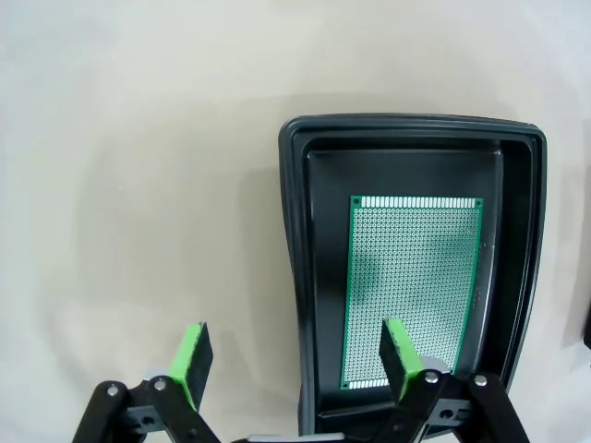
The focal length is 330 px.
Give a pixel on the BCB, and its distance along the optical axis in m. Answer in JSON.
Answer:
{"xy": [414, 291], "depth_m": 0.181}

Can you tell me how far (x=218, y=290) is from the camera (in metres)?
0.173

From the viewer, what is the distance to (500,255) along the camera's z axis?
17.6cm

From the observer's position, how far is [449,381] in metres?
0.095

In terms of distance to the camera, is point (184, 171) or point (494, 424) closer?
point (494, 424)

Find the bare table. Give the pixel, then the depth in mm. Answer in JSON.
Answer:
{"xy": [139, 185], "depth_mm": 159}

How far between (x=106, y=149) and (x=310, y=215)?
114 millimetres

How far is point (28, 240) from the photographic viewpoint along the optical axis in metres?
0.158

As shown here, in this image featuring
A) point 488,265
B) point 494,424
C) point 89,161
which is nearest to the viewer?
point 494,424

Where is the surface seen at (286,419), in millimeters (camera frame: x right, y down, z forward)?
(-6, 127, 193)

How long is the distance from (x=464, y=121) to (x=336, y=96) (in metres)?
0.064

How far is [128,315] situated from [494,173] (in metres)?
0.229

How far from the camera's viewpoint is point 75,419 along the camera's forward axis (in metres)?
0.185

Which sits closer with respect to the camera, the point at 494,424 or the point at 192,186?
the point at 494,424

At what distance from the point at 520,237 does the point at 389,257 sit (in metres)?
0.079

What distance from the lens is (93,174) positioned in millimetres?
156

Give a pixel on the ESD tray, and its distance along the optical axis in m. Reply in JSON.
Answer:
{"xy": [325, 277], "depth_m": 0.175}

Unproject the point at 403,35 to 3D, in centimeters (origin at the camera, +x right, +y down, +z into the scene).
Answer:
(5.8, -10.4, 15.4)

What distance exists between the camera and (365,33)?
0.153 metres

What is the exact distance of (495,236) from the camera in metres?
0.177
